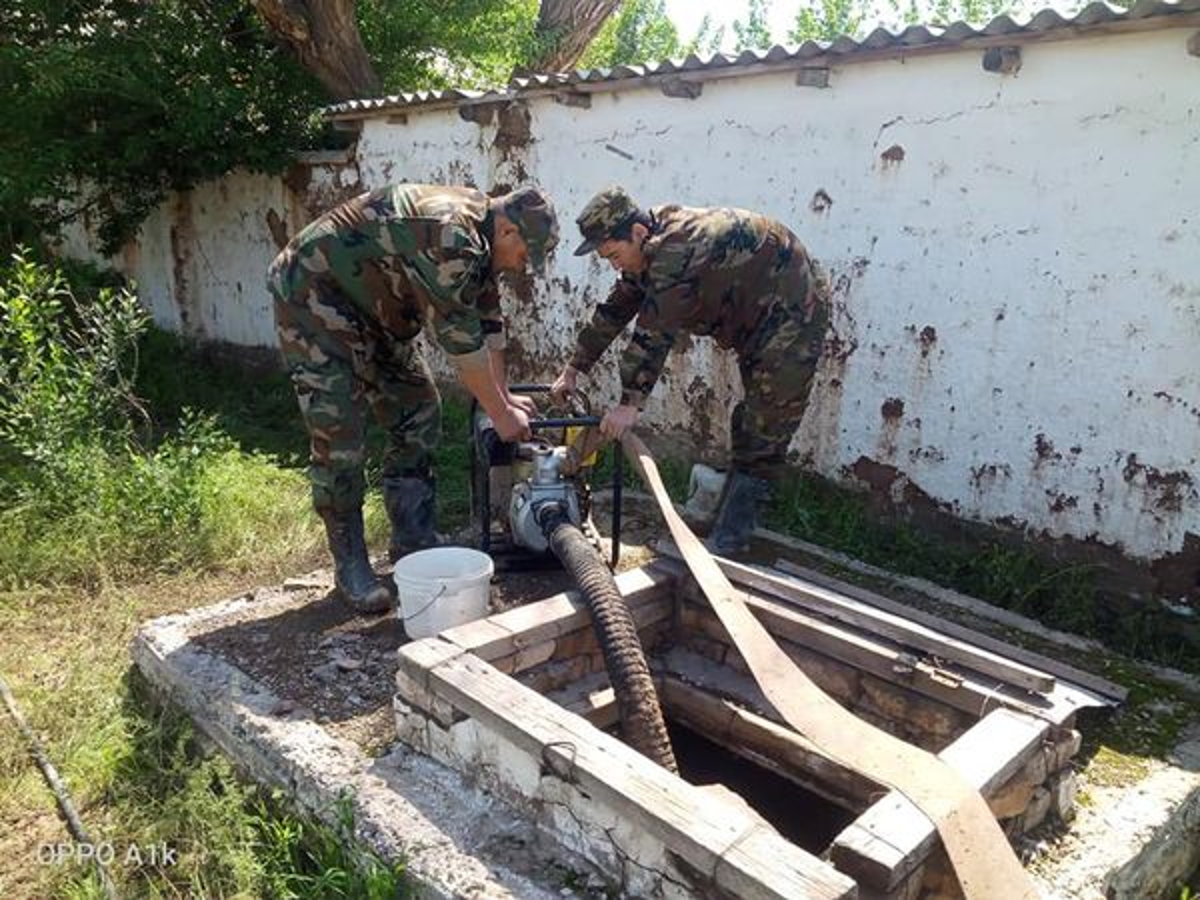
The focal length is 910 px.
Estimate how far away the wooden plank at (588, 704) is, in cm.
340.4
